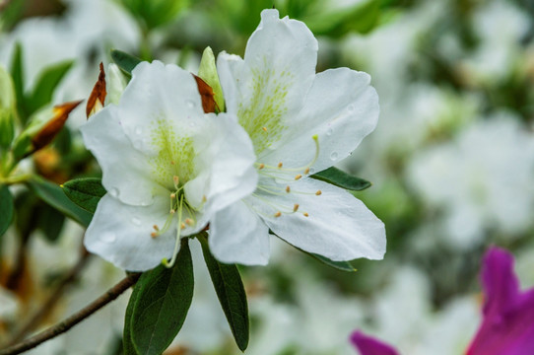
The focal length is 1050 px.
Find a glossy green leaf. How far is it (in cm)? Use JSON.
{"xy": [229, 294], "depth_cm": 29.9}
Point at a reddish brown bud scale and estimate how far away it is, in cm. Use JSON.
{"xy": [97, 93], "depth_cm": 29.7}
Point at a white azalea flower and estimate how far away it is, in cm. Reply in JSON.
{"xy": [297, 148], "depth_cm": 31.1}
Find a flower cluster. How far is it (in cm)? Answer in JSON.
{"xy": [234, 158], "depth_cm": 27.4}
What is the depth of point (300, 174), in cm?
30.6
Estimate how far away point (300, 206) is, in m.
0.30
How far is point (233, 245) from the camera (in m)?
0.27
